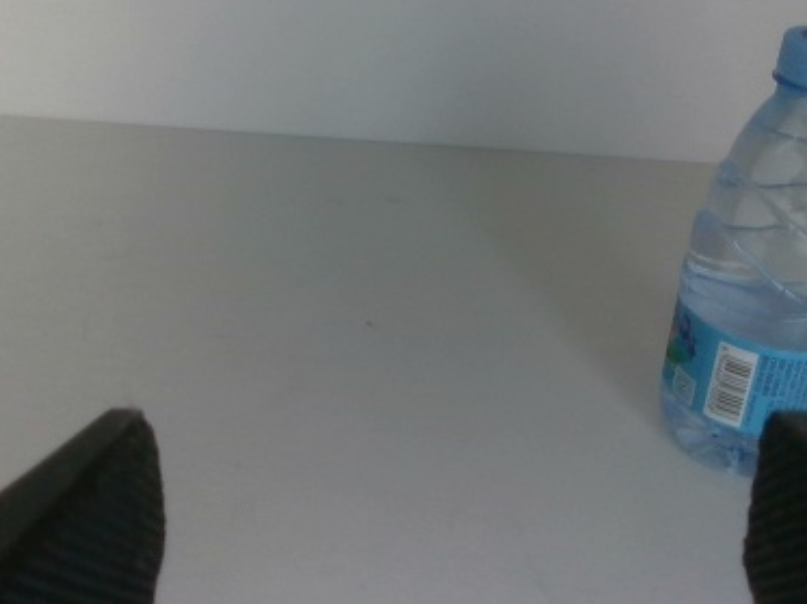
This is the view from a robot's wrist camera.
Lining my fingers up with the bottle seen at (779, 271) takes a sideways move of 11.8 cm to the right.
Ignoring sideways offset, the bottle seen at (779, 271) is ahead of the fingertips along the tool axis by 20.7 cm.
